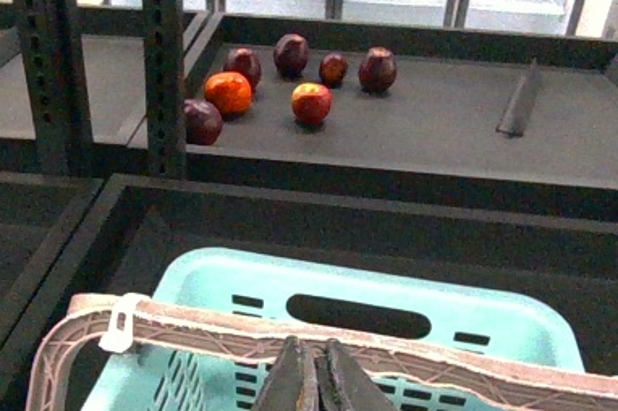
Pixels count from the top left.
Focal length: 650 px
Which one is more in the foreground, the orange-red fruit near (228, 89) or the black post near (167, 78)? Answer in a sentence.
The black post is closer.
Checking: how far is the black post near (167, 78) from the orange-red fruit near (228, 89)? (in mm) Answer in a sentence.
I'd say 439 mm.
will need to grip the orange-red fruit near (228, 89), how wide is it
(in mm) Tell me briefly.
89 mm wide.
